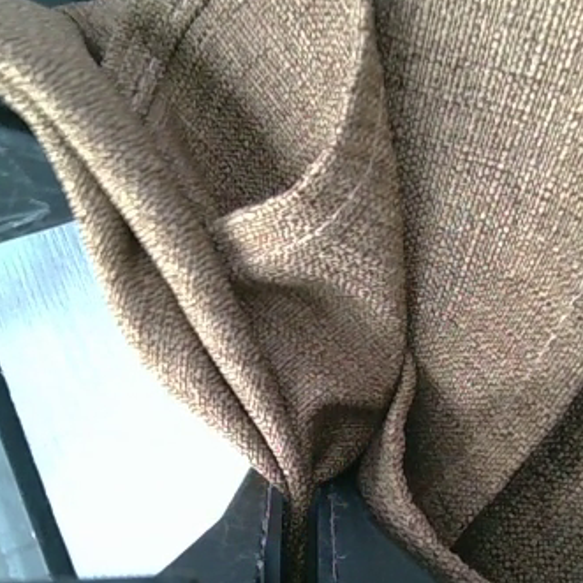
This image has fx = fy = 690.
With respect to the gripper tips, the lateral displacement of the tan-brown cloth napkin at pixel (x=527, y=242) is 3.3 cm right.
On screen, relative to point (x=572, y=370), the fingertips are lower.
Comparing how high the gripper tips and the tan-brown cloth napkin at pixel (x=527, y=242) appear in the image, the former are lower.
